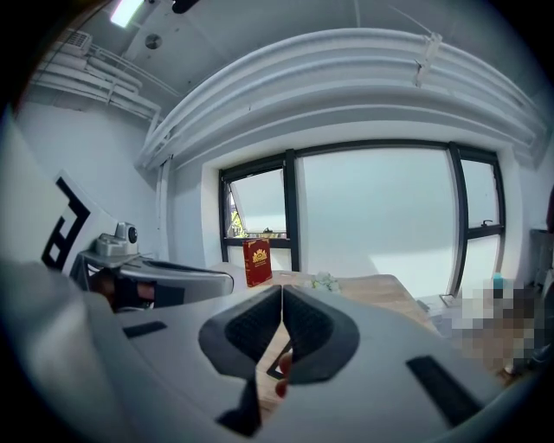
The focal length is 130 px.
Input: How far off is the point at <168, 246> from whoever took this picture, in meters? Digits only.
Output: 1.41
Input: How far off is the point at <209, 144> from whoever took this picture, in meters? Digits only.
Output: 1.21
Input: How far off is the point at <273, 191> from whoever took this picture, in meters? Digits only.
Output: 1.40
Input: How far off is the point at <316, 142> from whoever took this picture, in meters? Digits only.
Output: 1.03
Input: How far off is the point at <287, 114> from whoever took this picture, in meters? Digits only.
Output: 0.88
